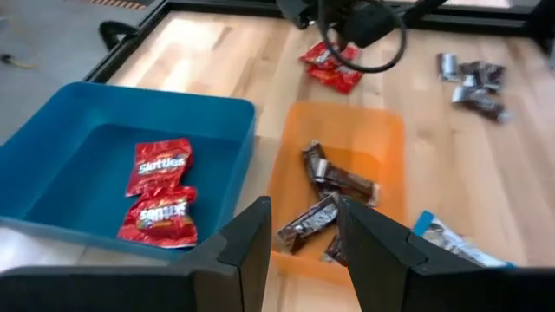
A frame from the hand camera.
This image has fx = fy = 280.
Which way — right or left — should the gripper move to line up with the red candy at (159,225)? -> left
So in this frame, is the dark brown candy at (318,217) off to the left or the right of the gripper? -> right
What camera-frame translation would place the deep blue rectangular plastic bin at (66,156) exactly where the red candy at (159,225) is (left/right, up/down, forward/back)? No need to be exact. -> right by 15 centimeters, down by 7 centimeters and back by 7 centimeters
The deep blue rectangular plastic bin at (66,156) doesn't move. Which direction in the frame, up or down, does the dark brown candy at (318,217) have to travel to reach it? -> up
